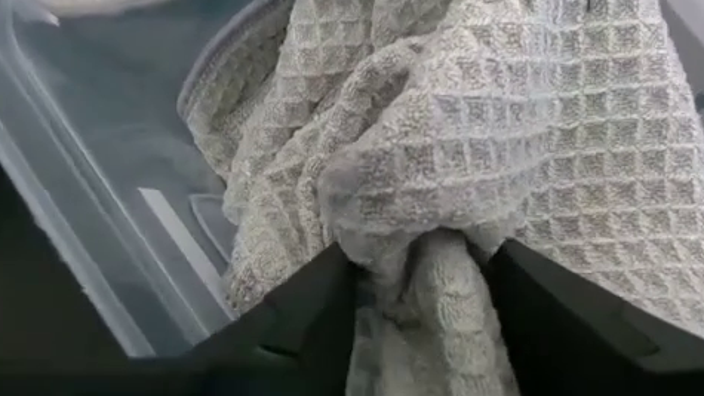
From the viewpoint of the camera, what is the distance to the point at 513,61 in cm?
8.2

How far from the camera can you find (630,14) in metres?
0.089

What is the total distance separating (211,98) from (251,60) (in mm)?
21

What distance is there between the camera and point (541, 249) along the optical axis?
9.7 centimetres

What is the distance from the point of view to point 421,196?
79 mm

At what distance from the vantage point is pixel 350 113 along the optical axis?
0.100m

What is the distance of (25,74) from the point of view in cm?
10.4

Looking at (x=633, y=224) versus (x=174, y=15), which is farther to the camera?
(x=174, y=15)

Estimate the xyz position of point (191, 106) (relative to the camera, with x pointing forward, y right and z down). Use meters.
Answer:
(0.177, -0.058, -0.034)

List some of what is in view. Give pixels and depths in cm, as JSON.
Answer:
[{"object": "grey waffle towel", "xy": [500, 159], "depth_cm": 8.3}]

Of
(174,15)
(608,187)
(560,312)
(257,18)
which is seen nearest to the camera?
(560,312)

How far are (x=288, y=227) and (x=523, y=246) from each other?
5.1 centimetres

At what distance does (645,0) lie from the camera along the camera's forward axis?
89mm

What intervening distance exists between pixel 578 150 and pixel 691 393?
2.27 inches

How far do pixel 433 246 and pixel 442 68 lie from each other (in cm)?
3.1

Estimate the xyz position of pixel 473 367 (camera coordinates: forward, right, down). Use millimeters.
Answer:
(80, 21, 28)

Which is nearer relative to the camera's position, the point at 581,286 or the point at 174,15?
the point at 581,286

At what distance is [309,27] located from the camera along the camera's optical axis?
0.118 metres
